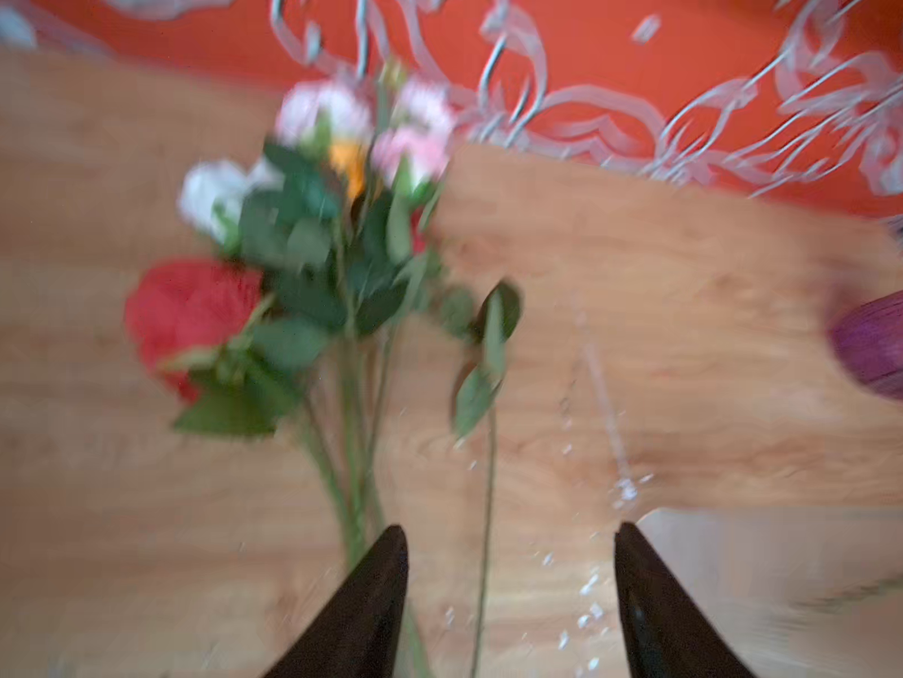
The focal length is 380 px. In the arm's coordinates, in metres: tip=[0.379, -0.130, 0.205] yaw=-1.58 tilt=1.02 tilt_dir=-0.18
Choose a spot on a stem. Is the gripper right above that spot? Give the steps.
Stem: at (494, 443)
Going straight down, the gripper lands at: (430, 557)
Offset right in the image ~ 0.042 m
Offset up in the image ~ 0.072 m
Image right, in the arm's axes = (cos(yaw), sin(yaw)) = (cos(-1.58), sin(-1.58)) = (-0.009, -1.000)
Image up, in the arm's axes = (-sin(yaw), cos(yaw)) = (1.000, -0.009)
Move = offset right * image right + offset up * image up = 0.042 * (-0.009, -1.000) + 0.072 * (1.000, -0.009) = (0.072, -0.043) m
Goal = tip + move = (0.379, -0.130) + (0.072, -0.043) = (0.451, -0.173) m
Distance to move = sqrt(0.072**2 + (-0.043)**2) = 0.084 m
Lined up (within 0.02 m)? 0.084 >= 0.02, so no
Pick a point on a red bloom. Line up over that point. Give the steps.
Red bloom: at (192, 302)
Going straight down, the gripper lands at: (430, 557)
Offset right in the image ~ -0.161 m
Offset up in the image ~ 0.128 m
Image right, in the arm's axes = (cos(yaw), sin(yaw)) = (cos(-1.58), sin(-1.58)) = (-0.009, -1.000)
Image up, in the arm's axes = (-sin(yaw), cos(yaw)) = (1.000, -0.009)
Move = offset right * image right + offset up * image up = -0.161 * (-0.009, -1.000) + 0.128 * (1.000, -0.009) = (0.129, 0.160) m
Goal = tip + move = (0.379, -0.130) + (0.129, 0.160) = (0.508, 0.030) m
Distance to move = sqrt(0.129**2 + 0.160**2) = 0.206 m
Lined up to begin with (within 0.02 m)? 0.206 >= 0.02, so no
